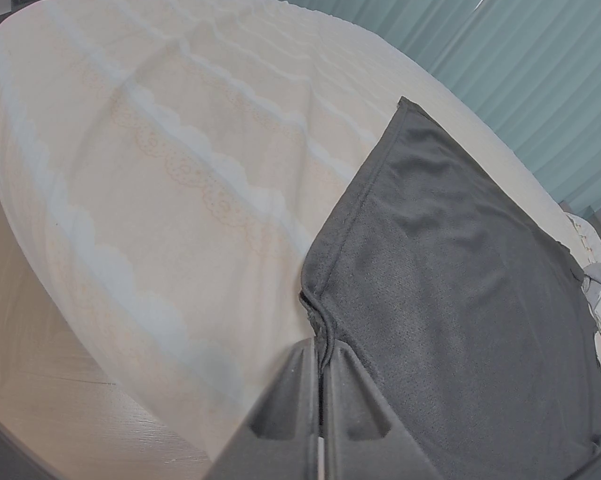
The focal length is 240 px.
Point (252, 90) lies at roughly 18 centimetres from the camera.
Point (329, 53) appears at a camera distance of 34 centimetres.
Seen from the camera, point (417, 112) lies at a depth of 31 centimetres.
